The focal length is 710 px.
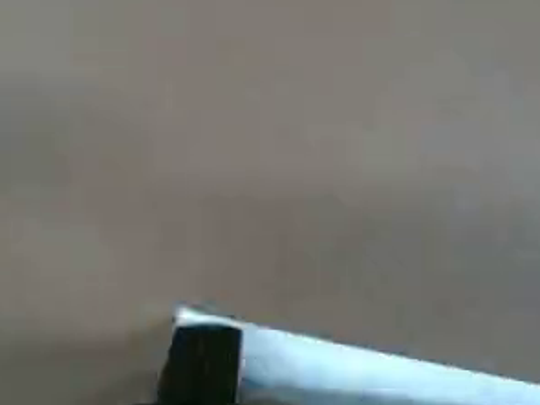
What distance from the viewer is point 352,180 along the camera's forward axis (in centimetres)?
16.5

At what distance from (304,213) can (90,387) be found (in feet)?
0.205

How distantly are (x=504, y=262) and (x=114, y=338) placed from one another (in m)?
0.092

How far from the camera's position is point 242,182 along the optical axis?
163 mm

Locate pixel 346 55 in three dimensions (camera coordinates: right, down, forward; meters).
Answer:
(0.018, -0.034, 0.163)

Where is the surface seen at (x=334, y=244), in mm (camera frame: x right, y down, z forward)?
(15, 9, 166)

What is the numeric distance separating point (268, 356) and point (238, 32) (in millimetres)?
74

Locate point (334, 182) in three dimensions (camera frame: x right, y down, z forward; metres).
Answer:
(0.015, -0.005, 0.165)

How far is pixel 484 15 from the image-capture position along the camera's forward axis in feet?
0.540

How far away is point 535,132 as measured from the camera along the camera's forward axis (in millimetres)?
168

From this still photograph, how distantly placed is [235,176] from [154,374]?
0.159 feet

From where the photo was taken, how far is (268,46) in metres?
0.161

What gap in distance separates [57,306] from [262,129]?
61 millimetres

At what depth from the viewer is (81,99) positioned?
15.9cm

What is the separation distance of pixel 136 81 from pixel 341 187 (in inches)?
2.08

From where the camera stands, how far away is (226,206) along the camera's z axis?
0.163 meters

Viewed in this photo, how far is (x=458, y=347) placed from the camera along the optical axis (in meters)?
0.170

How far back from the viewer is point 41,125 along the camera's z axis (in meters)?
0.158
